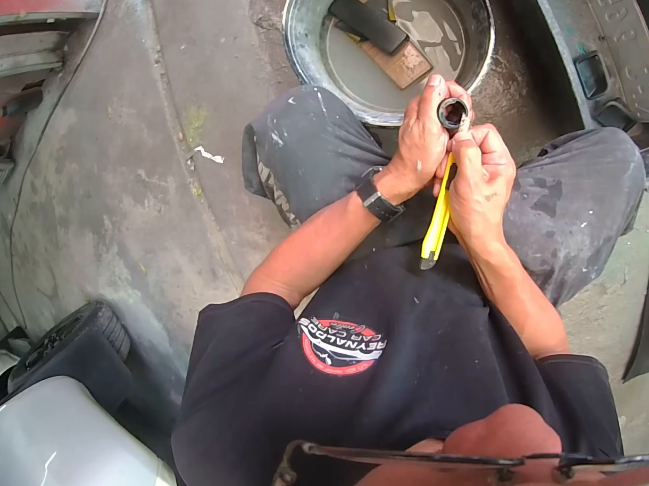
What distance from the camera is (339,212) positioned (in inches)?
14.28

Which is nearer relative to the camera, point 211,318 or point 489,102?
point 211,318

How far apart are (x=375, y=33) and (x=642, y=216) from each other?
837 millimetres

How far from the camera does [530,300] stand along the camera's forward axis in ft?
1.044

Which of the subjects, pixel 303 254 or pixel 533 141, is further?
pixel 533 141

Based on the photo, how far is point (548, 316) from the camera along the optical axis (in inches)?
12.57

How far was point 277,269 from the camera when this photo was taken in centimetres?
38.9

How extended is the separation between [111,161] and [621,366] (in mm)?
1971

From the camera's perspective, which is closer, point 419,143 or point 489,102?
point 419,143

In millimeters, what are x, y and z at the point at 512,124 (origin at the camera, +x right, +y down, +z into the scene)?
(418, -269, 611)

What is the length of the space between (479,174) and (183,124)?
0.844 metres

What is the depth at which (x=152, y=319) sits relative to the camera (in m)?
1.333

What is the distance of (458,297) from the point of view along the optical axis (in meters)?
0.332

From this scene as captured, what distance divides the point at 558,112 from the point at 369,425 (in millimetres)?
688

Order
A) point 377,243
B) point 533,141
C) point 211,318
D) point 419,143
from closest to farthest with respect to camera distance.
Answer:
point 419,143 → point 211,318 → point 377,243 → point 533,141

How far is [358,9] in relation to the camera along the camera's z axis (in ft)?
1.535

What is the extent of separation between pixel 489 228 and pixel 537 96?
0.506 m

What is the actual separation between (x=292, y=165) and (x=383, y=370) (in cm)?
24.2

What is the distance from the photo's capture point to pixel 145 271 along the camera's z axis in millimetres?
1159

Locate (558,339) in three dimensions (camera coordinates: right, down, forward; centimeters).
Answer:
(28.9, 12.8, 32.0)

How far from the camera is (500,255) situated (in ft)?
0.975

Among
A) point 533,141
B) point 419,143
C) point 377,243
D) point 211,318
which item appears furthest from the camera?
point 533,141

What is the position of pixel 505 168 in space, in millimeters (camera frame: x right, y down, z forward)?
(171, -71, 271)
